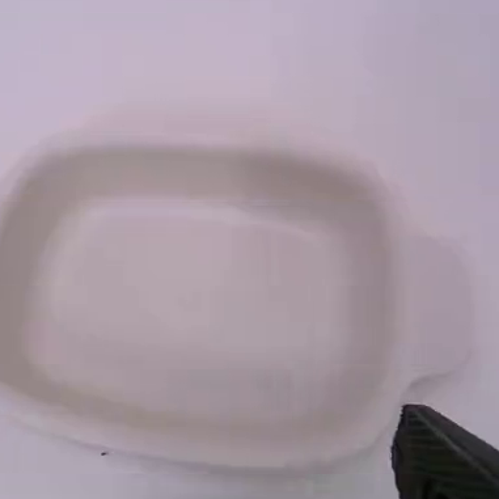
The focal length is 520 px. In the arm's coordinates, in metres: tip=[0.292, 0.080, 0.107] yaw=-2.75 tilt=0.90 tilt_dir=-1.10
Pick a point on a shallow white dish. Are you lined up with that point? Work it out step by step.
Shallow white dish: pixel (185, 305)
Spot straight below the gripper: (225, 464)
Gap right in the picture ≈ -0.019 m
Gap up in the picture ≈ 0.075 m
Picture right, in the arm's axes = (cos(yaw), sin(yaw)) = (cos(-2.75), sin(-2.75)) = (-0.924, -0.382)
Picture up, in the arm's axes = (-sin(yaw), cos(yaw)) = (0.382, -0.924)
Move = gap right * picture right + gap up * picture up = -0.019 * (-0.924, -0.382) + 0.075 * (0.382, -0.924) = (0.046, -0.062) m
Target = tip + move = (0.292, 0.080) + (0.046, -0.062) = (0.338, 0.018) m
Length of the move = sqrt(0.046^2 + (-0.062)^2) = 0.077 m
Lined up (within 0.02 m)? 0.077 >= 0.02, so no
